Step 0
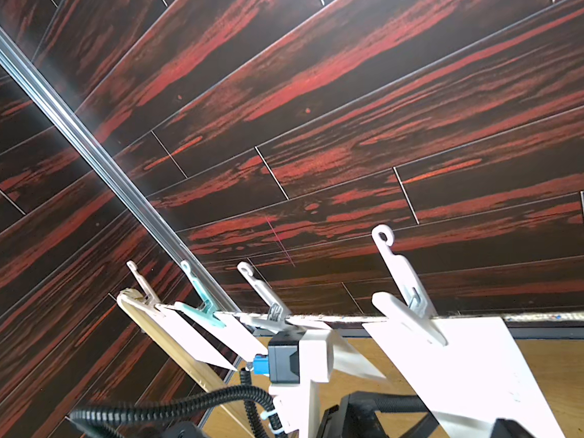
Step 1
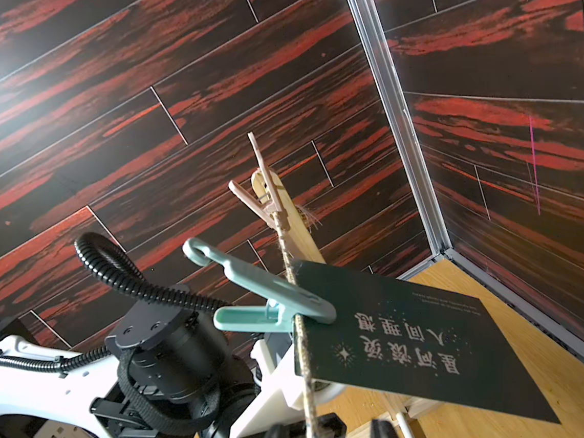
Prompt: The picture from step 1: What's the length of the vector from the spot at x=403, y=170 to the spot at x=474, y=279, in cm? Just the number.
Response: 29.2

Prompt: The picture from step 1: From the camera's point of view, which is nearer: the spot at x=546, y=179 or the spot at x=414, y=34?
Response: spot at x=546, y=179

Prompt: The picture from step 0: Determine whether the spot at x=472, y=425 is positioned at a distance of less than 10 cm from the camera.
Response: Nope.

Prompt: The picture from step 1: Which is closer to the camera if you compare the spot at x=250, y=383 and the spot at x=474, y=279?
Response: spot at x=250, y=383

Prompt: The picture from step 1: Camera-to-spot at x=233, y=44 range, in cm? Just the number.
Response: 70.0

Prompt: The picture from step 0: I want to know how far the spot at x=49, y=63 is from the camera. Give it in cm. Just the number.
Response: 79.9

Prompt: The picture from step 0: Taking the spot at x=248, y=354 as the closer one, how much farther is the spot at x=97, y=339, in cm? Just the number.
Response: 43.5

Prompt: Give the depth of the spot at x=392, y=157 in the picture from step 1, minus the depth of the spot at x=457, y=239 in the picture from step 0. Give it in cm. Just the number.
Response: 25.5

